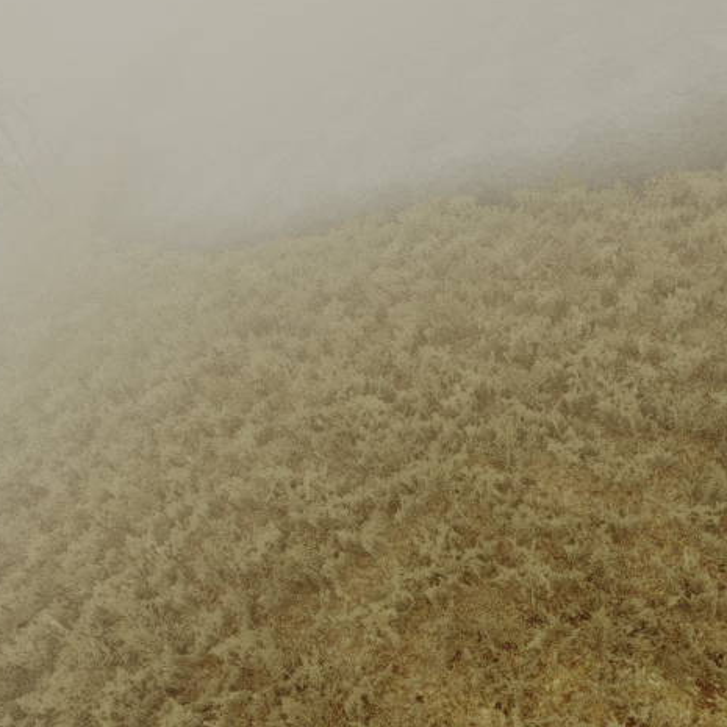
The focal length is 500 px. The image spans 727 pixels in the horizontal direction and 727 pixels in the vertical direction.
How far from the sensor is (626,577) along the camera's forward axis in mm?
4611

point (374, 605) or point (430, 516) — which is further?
point (430, 516)

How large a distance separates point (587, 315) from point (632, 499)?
272cm

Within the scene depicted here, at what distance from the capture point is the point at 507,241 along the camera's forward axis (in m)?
8.37

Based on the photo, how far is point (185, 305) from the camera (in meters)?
11.2

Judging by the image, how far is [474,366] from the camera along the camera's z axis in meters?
7.15

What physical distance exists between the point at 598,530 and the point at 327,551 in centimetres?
290

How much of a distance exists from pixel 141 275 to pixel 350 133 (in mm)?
8801

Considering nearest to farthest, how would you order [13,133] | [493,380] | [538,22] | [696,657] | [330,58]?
1. [696,657]
2. [493,380]
3. [538,22]
4. [330,58]
5. [13,133]

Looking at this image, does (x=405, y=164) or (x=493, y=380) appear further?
(x=405, y=164)

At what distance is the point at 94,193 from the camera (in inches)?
822

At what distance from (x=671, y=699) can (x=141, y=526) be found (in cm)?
663

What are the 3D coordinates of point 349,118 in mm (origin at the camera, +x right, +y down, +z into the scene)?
(-475, -8739, 18811)

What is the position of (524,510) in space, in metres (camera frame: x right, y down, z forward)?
(1.70, 1.56, 5.12)

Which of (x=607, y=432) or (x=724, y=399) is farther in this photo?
(x=607, y=432)

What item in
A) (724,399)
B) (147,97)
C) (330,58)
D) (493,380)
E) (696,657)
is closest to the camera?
(696,657)

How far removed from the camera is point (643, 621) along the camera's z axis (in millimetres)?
4217

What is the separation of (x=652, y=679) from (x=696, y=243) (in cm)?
627

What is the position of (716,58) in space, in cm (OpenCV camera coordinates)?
(860, -735, 1254)

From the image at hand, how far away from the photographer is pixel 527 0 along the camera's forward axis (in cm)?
2259

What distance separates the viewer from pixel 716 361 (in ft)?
19.9

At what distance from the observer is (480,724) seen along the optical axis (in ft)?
13.5

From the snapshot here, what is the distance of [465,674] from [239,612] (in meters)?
2.51
